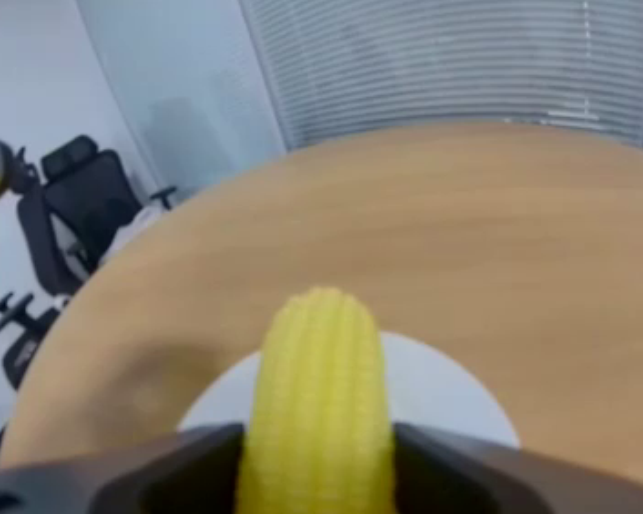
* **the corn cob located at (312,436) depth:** 7 cm
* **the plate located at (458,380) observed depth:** 10 cm
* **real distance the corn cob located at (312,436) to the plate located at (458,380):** 7 cm
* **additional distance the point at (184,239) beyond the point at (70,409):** 23 cm
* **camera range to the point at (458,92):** 62 cm
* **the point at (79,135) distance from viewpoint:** 127 cm
